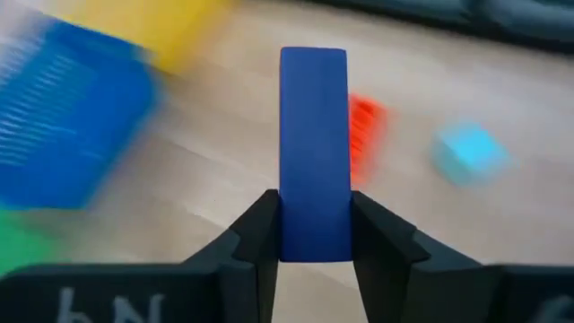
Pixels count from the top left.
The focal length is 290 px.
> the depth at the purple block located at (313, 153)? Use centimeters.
9.8
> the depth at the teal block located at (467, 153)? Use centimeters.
20.6
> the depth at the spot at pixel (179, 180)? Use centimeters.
24.9
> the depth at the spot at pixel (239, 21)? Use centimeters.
32.8
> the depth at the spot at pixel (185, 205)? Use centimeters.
23.9
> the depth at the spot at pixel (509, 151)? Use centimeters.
21.9
